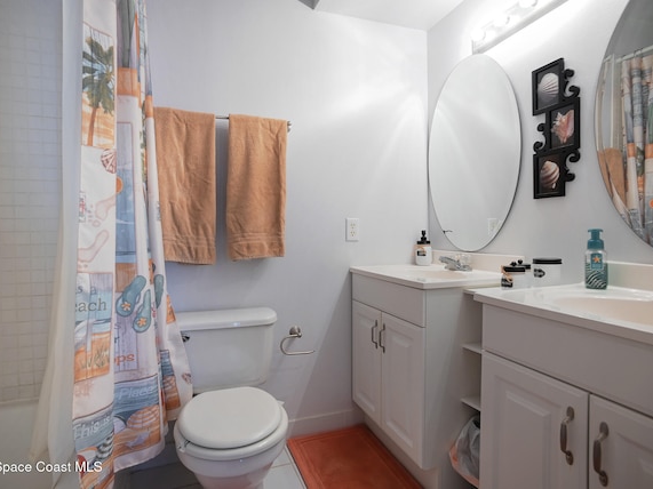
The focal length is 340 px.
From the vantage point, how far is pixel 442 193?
195 centimetres

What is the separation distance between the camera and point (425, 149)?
205cm

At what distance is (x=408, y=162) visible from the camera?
2007 mm

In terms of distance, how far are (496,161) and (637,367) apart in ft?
3.65

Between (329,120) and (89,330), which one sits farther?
(329,120)

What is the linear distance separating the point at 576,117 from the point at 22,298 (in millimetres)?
2259

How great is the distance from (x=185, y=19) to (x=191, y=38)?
83 mm

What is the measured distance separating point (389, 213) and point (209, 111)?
109cm

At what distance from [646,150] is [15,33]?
2311 mm

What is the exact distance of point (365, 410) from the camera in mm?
1746

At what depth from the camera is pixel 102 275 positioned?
3.04 feet

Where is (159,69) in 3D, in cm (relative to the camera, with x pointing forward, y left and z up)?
(154, 77, 81)

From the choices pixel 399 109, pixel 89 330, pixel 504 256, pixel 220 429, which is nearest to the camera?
pixel 89 330

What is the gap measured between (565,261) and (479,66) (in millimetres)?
1028

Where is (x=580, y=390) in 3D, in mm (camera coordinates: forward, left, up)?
(843, -610, -352)

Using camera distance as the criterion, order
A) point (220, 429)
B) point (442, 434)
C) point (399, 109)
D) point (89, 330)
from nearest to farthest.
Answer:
1. point (89, 330)
2. point (220, 429)
3. point (442, 434)
4. point (399, 109)

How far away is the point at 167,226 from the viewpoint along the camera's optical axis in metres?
1.44

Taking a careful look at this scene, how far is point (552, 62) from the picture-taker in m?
1.38

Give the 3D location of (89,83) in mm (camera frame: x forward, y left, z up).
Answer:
(909, 653, 442)

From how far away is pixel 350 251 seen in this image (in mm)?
1877

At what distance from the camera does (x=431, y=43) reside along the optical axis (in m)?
2.01

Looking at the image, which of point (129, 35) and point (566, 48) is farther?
point (566, 48)

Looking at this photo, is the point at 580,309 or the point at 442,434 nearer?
the point at 580,309
